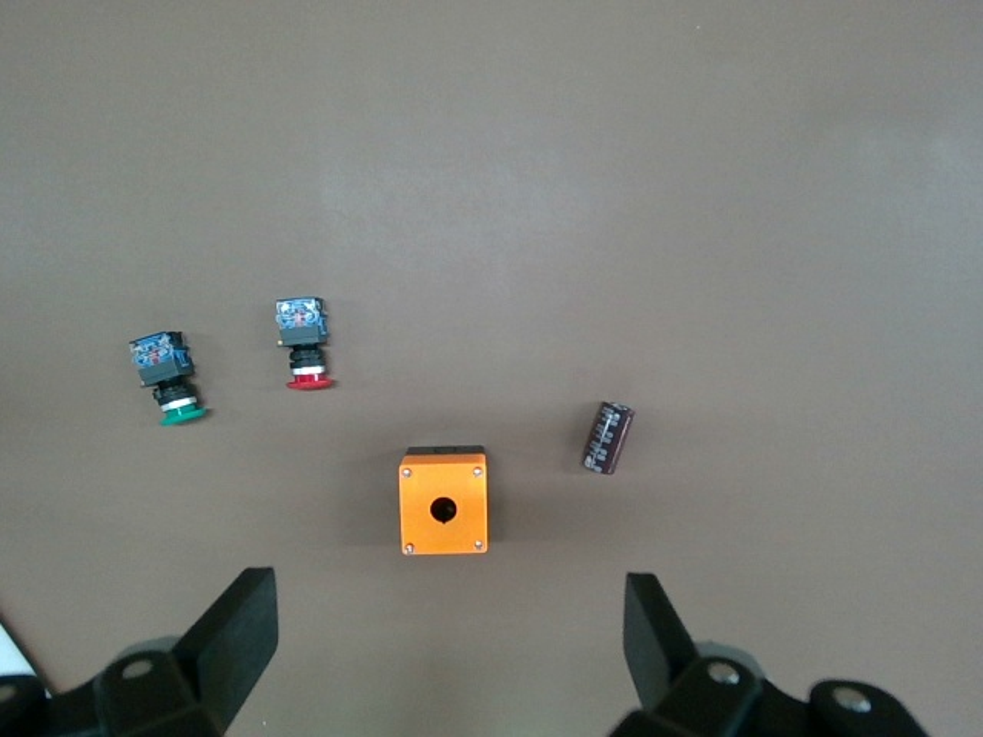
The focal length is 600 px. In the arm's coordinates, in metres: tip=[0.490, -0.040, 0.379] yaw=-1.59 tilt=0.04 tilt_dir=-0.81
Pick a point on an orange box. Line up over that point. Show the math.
Orange box: pixel (441, 479)
Spot straight below the gripper: (469, 397)
Gap right in the picture ≈ -0.023 m
Gap up in the picture ≈ -0.059 m
Picture right, in the arm's axes = (cos(yaw), sin(yaw)) = (cos(-1.59), sin(-1.59)) = (-0.019, -1.000)
Picture up, in the arm's axes = (-sin(yaw), cos(yaw)) = (1.000, -0.019)
Move = gap right × picture right + gap up × picture up = -0.023 × (-0.019, -1.000) + (-0.059) × (1.000, -0.019) = (-0.059, 0.024) m
Target = tip + move = (0.490, -0.040) + (-0.059, 0.024) = (0.431, -0.016) m
Length of the move = √((-0.059)² + 0.024²) = 0.064 m
Lined up to begin with (within 0.02 m)? 0.064 ≥ 0.02, so no
